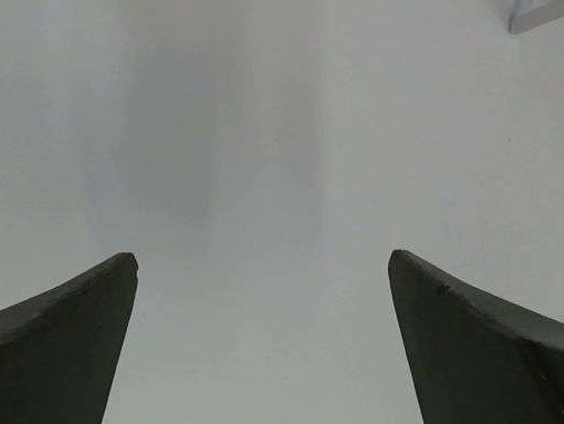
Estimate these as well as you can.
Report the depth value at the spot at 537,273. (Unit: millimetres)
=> 337 mm
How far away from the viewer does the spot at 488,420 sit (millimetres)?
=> 86 mm
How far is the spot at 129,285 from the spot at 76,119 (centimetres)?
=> 16.7 cm
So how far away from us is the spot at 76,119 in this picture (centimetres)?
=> 26.4 cm
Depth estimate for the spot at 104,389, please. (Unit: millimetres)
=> 118 mm
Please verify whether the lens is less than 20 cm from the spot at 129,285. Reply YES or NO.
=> YES
